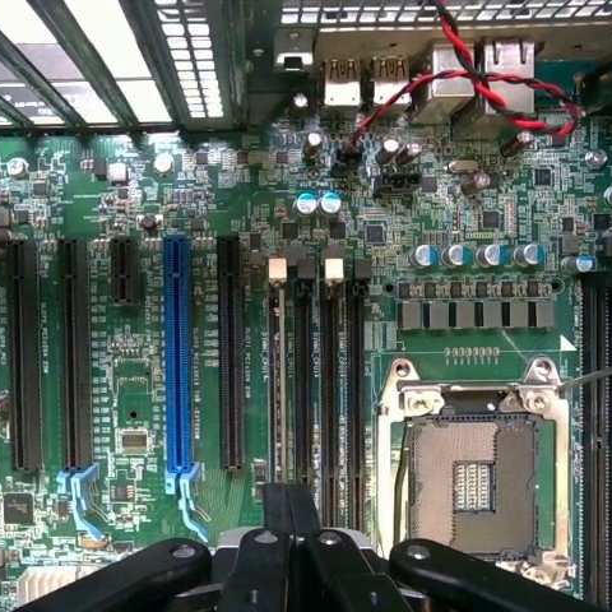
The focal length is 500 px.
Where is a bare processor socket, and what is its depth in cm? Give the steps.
Location: (472, 478)
Endpoints: (378, 473), (568, 472)
Apparent size = sqrt((568 - 378)**2 + (473 - 472)**2) = 190 px
Actual size ~ 7.7 cm
Distance from the camera = focal length * actual size / apparent size = 500 * 7.7 / 190 = 20.3 cm
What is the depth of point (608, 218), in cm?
19.7
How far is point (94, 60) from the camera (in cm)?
14.3
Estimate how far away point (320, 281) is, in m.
0.197
